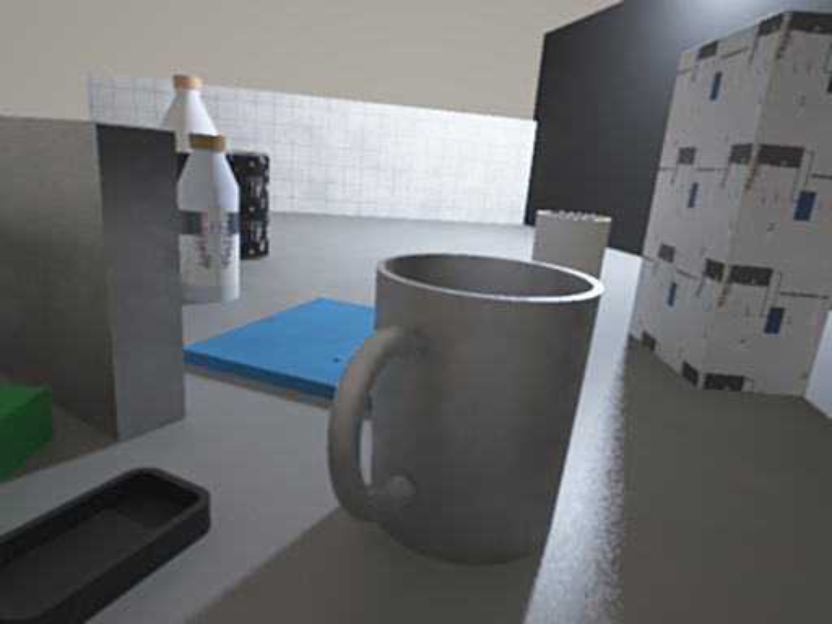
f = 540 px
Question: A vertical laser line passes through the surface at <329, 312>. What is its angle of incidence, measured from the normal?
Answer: about 0 degrees

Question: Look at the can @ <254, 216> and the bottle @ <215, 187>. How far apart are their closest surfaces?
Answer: about 6.3 inches

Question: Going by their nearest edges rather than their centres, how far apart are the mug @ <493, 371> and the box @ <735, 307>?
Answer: about 7.5 inches

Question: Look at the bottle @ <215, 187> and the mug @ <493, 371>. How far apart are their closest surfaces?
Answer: about 11.8 inches

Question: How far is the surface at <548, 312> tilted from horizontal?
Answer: about 89 degrees

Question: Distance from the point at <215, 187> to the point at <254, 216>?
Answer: about 8.5 inches

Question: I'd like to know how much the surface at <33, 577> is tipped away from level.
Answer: about 0 degrees

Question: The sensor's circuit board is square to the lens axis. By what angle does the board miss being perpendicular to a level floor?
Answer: about 15 degrees

